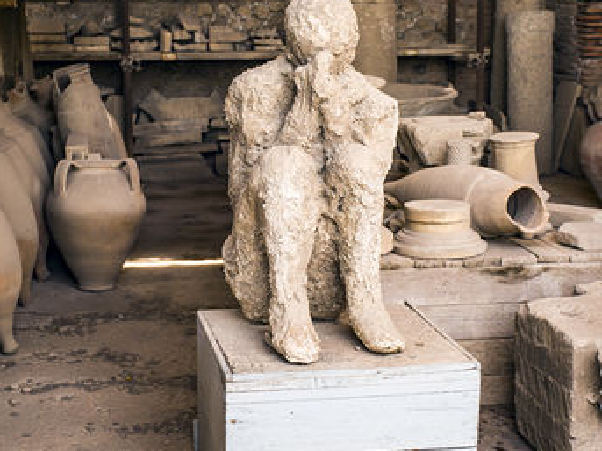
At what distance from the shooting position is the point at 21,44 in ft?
23.3

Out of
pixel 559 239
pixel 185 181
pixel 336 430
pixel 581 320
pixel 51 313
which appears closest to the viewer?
pixel 336 430

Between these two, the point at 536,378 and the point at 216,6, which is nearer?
the point at 536,378

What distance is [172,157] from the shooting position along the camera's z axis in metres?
8.26

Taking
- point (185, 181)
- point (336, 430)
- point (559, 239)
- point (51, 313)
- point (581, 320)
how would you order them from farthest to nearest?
point (185, 181) > point (51, 313) > point (559, 239) > point (581, 320) > point (336, 430)

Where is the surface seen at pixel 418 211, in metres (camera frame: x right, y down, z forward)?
(0.43, -0.05, 3.88)

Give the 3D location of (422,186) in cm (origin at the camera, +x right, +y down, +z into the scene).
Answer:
(50, -16, 437)

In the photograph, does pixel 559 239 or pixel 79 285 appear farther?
pixel 79 285

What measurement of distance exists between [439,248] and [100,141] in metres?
2.71

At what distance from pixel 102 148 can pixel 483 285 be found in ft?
9.32

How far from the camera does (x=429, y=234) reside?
12.7 ft

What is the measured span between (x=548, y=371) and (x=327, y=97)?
3.74 ft

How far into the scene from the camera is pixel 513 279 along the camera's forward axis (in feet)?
12.5

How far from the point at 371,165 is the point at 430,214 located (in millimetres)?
992

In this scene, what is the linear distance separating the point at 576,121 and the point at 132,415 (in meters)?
5.65

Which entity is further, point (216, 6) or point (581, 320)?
point (216, 6)

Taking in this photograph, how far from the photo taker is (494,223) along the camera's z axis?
4007 millimetres

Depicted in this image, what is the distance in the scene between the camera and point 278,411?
2.70 m

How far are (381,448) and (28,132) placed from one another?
3405 millimetres

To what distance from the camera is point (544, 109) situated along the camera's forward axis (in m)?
8.43

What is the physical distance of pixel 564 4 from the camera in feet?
28.1

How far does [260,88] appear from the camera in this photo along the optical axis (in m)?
2.97

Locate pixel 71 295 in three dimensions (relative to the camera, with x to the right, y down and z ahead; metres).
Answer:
(-1.10, 0.34, 5.10)
